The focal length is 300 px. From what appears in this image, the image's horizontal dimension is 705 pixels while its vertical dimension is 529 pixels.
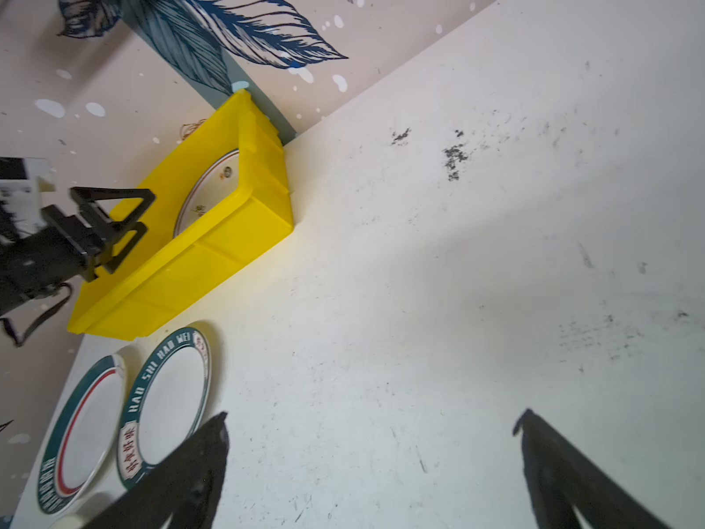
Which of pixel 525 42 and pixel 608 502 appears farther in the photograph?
pixel 525 42

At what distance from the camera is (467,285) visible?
0.254m

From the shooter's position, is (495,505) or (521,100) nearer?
(495,505)

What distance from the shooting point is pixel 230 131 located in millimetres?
519

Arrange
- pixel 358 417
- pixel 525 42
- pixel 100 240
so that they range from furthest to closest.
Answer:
pixel 100 240 → pixel 525 42 → pixel 358 417

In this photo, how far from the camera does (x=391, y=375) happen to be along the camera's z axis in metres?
0.262

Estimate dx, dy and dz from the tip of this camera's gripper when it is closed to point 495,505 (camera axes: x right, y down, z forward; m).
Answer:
(0.087, 0.098, 0.093)

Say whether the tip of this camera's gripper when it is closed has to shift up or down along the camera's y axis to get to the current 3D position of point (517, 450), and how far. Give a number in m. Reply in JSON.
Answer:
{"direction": "down", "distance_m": 0.068}

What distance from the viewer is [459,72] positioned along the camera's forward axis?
36.6cm

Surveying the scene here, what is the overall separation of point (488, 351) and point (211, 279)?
39.3 centimetres

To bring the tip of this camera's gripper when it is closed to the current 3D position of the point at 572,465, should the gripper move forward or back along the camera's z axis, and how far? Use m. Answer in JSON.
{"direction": "back", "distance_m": 0.027}

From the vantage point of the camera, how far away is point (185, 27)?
423 mm

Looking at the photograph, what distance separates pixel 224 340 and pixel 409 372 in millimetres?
272

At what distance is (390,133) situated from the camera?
394 millimetres

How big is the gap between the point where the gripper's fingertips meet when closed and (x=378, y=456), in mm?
177

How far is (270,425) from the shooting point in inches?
12.40

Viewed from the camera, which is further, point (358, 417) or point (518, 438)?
point (358, 417)

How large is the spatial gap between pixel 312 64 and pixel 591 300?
470 mm

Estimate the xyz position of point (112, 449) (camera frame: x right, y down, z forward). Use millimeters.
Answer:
(-334, 243, 448)

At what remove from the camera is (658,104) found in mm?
221

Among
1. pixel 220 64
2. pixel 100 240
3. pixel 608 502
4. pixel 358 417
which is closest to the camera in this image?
pixel 608 502

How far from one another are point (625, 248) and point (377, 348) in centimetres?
20.9

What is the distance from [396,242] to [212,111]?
406mm

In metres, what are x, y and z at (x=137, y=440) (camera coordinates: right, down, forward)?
(-0.281, 0.217, 0.417)

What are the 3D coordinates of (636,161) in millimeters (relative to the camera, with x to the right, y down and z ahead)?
(225, -76, 215)

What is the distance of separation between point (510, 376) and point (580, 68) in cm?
28.8

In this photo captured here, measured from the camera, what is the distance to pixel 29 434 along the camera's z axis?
0.627m
